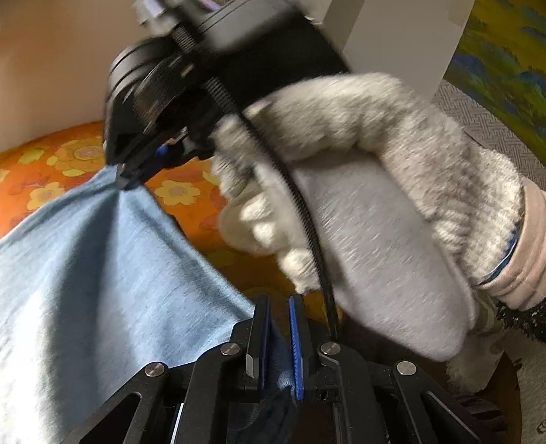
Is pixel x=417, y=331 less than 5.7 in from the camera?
Yep
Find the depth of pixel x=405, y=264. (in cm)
~6.8 cm
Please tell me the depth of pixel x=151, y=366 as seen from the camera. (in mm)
~63 mm
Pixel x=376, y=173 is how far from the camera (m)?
~0.073 m
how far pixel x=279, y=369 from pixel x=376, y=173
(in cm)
~8.0 cm
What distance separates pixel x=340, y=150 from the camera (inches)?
~2.9 in
